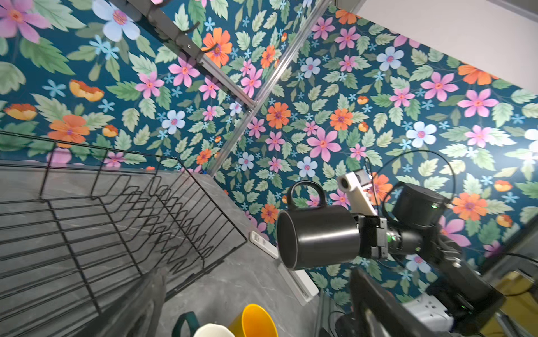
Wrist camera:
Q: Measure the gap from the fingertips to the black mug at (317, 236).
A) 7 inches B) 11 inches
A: A
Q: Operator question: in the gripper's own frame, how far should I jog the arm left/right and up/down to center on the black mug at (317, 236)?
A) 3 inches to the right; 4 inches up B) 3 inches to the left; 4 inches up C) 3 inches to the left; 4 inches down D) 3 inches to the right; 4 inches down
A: D
